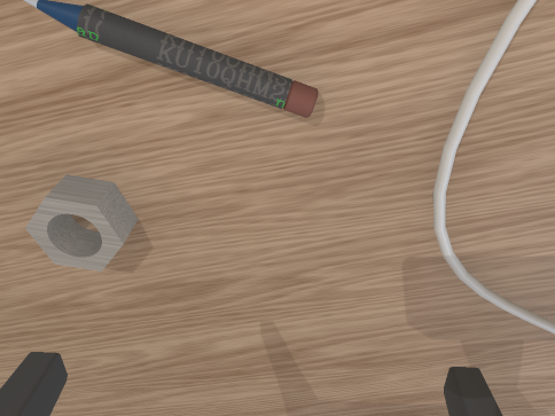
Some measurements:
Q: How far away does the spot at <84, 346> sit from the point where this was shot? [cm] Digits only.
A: 29.5
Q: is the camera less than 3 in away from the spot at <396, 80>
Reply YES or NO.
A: NO
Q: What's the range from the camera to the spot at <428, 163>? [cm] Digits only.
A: 20.6
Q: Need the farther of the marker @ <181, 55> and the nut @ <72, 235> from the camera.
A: nut
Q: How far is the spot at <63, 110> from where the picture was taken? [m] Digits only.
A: 0.208
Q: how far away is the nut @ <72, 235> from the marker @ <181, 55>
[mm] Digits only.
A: 112
